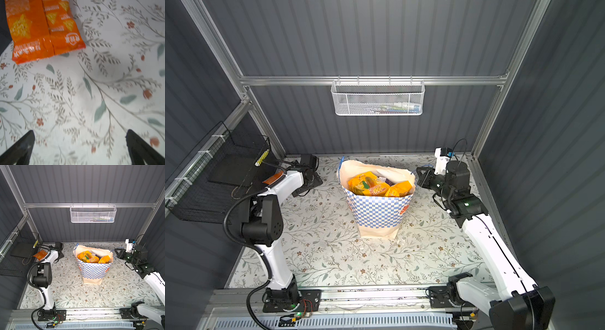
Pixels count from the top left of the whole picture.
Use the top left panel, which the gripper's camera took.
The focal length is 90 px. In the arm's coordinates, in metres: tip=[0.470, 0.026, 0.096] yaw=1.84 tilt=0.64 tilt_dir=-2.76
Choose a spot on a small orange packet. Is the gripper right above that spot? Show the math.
Small orange packet: at (45, 31)
Spot straight below the gripper: (82, 120)
Error right in the image ≈ -0.061 m
Error up in the image ≈ 0.140 m
Image right, in the arm's axes = (cos(yaw), sin(yaw)) = (cos(1.84), sin(1.84)) = (-0.266, 0.964)
Image up, in the arm's axes = (-sin(yaw), cos(yaw)) = (-0.964, -0.266)
Move = error right · image right + error up · image up = -0.061 · (-0.266, 0.964) + 0.140 · (-0.964, -0.266) = (-0.119, -0.096) m
New position = tip + move = (0.470, 0.026) + (-0.119, -0.096) = (0.351, -0.070) m
Length of the move = √((-0.119)² + (-0.096)²) = 0.153 m
Lined up (within 0.02 m)? 0.153 ≥ 0.02, so no
